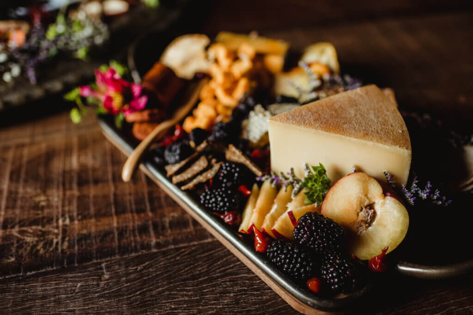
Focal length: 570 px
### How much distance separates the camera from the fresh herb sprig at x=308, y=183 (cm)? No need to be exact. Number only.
38

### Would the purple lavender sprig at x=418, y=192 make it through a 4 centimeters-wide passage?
Yes.

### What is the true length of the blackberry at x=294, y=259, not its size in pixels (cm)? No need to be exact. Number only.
3

